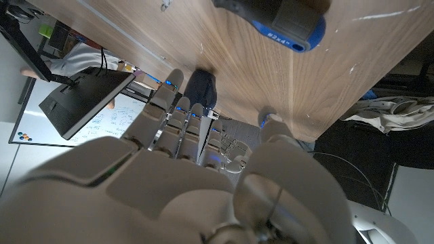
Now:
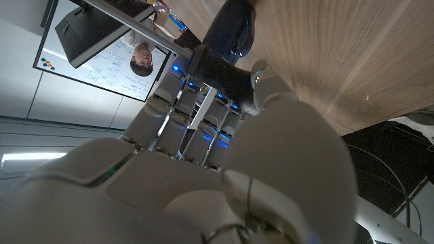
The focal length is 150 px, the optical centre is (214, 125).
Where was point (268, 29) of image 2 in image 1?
[227, 84]
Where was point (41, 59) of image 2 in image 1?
[18, 133]
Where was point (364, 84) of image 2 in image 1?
[300, 108]
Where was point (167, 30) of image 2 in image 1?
[145, 84]
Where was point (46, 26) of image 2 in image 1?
[24, 102]
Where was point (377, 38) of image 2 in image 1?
[289, 87]
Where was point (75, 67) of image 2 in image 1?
[67, 139]
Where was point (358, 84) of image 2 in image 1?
[297, 109]
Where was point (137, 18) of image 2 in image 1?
[121, 86]
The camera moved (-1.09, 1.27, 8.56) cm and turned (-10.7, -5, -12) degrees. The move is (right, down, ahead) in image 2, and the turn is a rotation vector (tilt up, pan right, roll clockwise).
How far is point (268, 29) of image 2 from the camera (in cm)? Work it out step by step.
In image 1: (227, 84)
Lens distortion: small, but non-square pixels can throw off triangulation
Depth ≈ 31.8 cm
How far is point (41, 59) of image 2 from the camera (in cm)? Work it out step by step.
In image 1: (18, 133)
Lens distortion: small, but non-square pixels can throw off triangulation
Depth ≈ 147.9 cm
